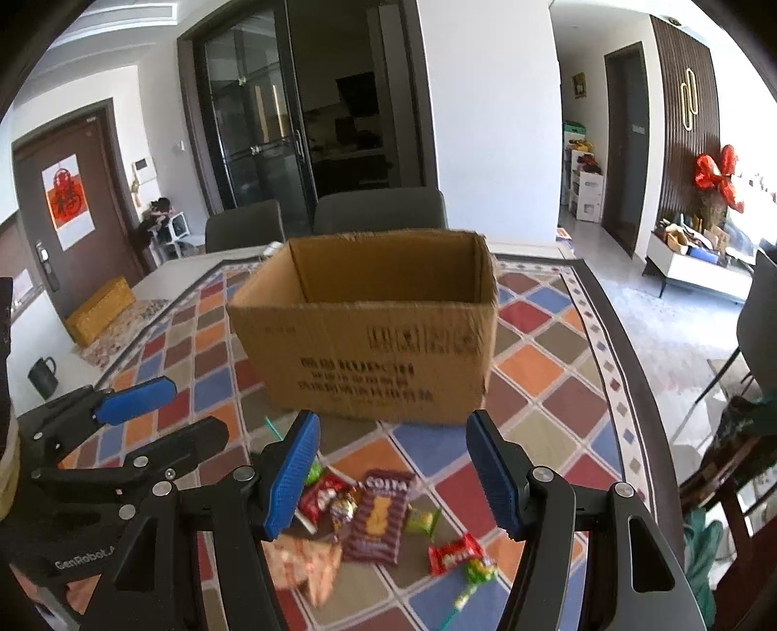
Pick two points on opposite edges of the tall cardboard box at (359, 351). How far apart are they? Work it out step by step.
Physical size: about 20.1 cm
Edges: (356, 417), (366, 233)
Size in pixels = sqrt((366 - 356)^2 + (417 - 233)^2) = 184 px
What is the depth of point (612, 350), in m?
0.34
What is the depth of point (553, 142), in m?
1.00
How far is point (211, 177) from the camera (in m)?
1.56
